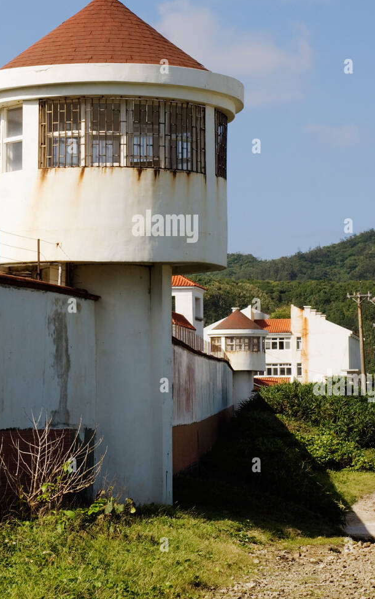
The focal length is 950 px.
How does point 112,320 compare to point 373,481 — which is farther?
point 373,481

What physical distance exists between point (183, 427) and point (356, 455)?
32.5 feet

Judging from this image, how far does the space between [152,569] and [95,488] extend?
5.11 m

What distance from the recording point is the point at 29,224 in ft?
52.5

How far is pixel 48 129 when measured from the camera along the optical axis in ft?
52.7

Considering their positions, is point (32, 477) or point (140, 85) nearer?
point (32, 477)

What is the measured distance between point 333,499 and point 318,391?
48.2ft

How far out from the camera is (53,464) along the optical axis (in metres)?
13.9

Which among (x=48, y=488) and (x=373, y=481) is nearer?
(x=48, y=488)

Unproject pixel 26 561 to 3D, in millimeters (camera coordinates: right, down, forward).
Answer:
(-1698, 2759, 10057)

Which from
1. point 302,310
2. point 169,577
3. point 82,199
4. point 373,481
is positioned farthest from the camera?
point 302,310

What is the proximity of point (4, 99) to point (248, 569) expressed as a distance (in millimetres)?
8814

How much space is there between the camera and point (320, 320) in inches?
2628

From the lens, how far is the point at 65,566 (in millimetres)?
10235

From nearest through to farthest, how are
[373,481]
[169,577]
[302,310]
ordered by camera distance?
[169,577] < [373,481] < [302,310]

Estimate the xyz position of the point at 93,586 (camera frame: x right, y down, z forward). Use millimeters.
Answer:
(-945, 2884, 9642)

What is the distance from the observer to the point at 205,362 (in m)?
28.2

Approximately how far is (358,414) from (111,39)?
2055 cm

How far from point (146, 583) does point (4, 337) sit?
4.04 metres

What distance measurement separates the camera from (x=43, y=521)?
38.9 ft

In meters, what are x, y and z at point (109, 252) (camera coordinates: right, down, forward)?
(-1.30, -0.79, 15.73)

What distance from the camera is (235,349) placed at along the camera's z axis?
39.5 metres

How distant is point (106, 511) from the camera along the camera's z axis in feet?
42.9
